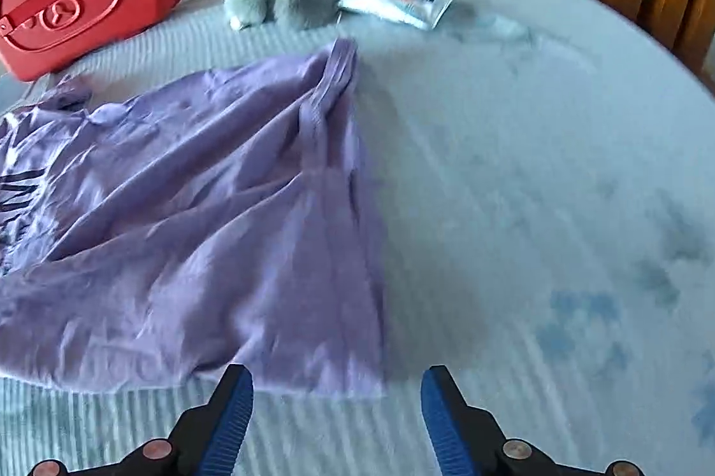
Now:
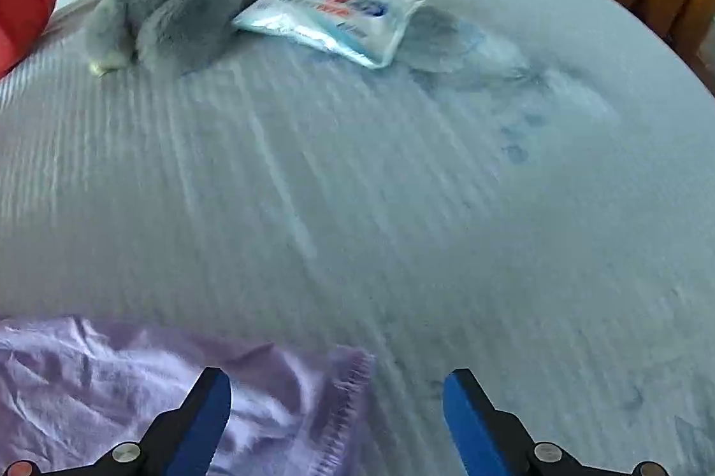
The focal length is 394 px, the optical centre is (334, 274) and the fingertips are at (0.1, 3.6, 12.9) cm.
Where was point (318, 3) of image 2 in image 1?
out of view
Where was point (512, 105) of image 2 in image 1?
[513, 51]
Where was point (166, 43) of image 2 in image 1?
[295, 9]
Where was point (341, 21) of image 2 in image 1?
[407, 4]
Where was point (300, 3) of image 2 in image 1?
out of view
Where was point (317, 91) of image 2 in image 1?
[391, 40]
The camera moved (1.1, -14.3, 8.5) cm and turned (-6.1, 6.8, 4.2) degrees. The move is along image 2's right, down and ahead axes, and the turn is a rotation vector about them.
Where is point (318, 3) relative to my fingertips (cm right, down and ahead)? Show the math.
Same point in image 1: out of view, so can't triangulate
Estimated depth ≈ 19.7 cm
Right of the camera ≈ -0.9 cm
Down from the camera ≈ -16.4 cm
Offset = (right, down, depth) - fingertips = (-0.9, -16.4, 19.7) - (0.1, 3.6, 12.9) = (-1.0, -20.0, 6.8) cm
Is that point where the fingertips would close? no
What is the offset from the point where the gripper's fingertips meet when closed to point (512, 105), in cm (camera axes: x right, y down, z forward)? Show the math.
Same point in image 1: (513, 51)
Lens distortion: too large to triangulate
Estimated depth ≈ 18.7 cm
Right of the camera ≈ 9.9 cm
Down from the camera ≈ -9.3 cm
Offset = (right, down, depth) - fingertips = (9.9, -9.3, 18.7) - (0.1, 3.6, 12.9) = (9.8, -12.9, 5.8) cm
Is that point where the fingertips would close? no
